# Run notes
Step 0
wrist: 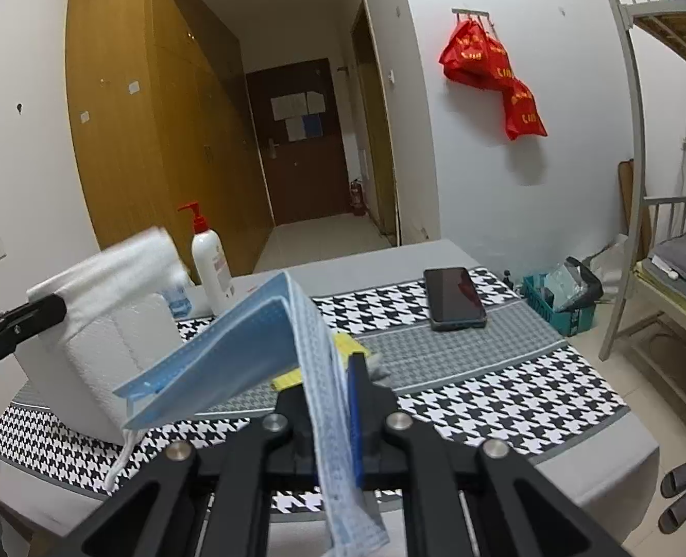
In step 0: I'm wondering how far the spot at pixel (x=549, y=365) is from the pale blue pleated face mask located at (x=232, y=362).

33.9 cm

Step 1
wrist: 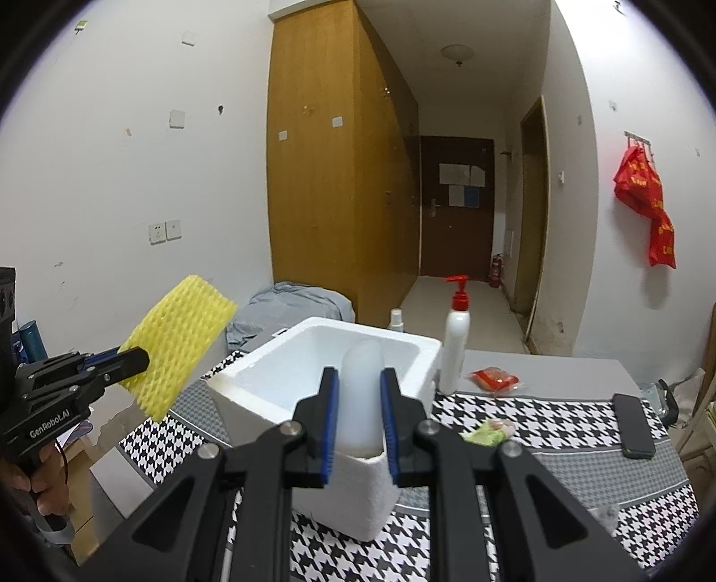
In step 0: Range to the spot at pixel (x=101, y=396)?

23.0 cm

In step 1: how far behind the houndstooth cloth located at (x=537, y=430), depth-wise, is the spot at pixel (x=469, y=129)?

266.2 cm

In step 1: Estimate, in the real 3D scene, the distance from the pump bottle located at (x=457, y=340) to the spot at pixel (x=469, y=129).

382.8 cm

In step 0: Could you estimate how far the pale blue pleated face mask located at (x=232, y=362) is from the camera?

11.1 cm

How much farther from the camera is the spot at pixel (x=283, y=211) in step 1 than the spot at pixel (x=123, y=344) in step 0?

128.7 cm

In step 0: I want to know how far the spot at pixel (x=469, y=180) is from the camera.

134.8 cm

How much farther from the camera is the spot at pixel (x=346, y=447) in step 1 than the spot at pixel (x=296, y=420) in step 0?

2.2 cm

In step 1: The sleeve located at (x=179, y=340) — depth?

16.7 cm

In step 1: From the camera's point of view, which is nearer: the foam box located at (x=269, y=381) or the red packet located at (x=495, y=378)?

The foam box

